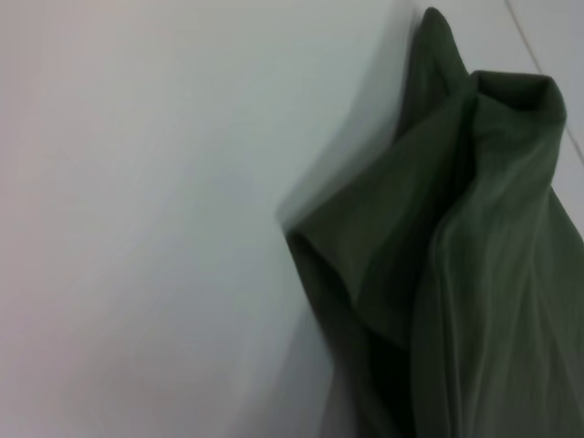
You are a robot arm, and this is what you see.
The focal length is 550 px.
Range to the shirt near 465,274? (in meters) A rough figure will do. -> It's about 0.19 meters away.
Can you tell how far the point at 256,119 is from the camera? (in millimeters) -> About 168 millimeters.
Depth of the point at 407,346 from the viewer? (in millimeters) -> It's roughly 192 millimeters from the lens.
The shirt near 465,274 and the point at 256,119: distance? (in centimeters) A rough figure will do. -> 9 centimeters or so.
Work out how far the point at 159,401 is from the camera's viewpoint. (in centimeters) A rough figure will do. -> 14 centimeters or so.
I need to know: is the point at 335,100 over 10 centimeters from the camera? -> yes
